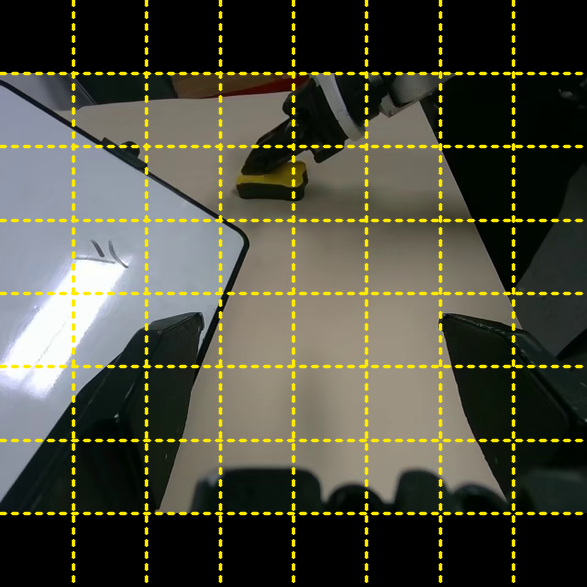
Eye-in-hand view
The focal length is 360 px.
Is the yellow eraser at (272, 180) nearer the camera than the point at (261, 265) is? no
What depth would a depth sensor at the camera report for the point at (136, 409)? 6.2 centimetres
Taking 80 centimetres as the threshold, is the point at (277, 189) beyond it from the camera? no
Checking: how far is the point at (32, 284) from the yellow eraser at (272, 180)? 22.6 centimetres
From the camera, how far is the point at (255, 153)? 33.4 centimetres
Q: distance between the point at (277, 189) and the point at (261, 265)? 9.5 centimetres
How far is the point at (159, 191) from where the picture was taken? 25.2 centimetres
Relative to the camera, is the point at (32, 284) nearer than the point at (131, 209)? yes
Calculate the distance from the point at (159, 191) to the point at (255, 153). 11.7 centimetres
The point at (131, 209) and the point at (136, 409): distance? 20.0 centimetres
